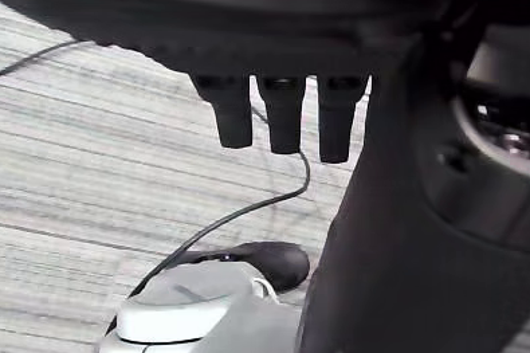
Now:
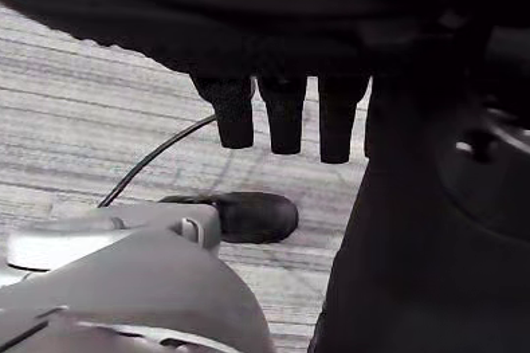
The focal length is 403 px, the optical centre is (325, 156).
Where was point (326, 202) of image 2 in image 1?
hidden
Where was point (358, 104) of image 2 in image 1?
on the gripper
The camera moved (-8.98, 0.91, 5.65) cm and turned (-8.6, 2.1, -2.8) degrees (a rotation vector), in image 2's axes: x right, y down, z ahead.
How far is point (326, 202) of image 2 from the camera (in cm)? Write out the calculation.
Match in image 1: hidden, so can't triangulate
Estimated depth ≈ 58.1 cm
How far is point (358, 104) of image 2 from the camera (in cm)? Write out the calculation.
Match in image 1: it moves with the camera, so can't triangulate
Estimated depth ≈ 13.9 cm
